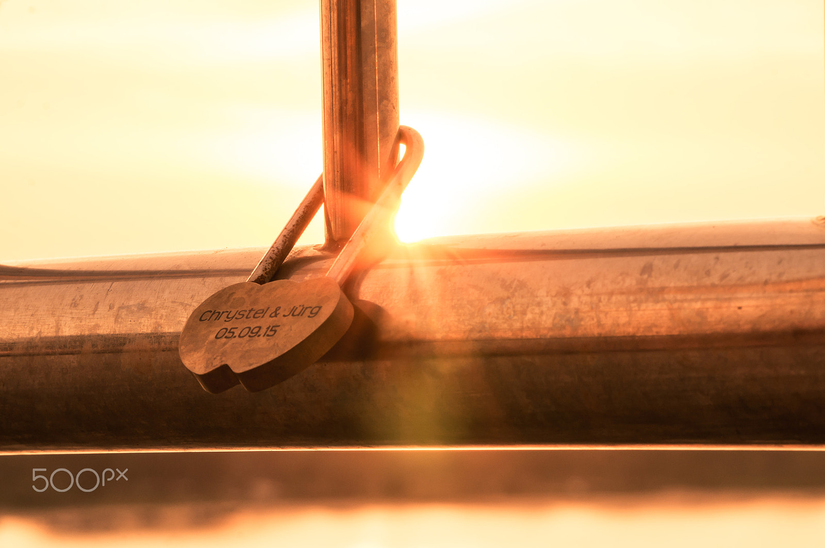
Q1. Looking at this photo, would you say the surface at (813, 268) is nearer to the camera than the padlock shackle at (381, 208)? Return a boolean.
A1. True

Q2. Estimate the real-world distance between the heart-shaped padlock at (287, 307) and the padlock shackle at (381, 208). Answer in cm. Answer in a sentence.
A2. I get 4.1 centimeters.

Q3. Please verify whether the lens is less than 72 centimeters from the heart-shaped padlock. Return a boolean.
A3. True

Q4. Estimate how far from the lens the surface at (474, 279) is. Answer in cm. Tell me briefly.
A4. 27.8 centimeters or so.

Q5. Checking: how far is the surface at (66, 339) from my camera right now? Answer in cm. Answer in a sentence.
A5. The camera is 30.9 centimeters from the surface at (66, 339).

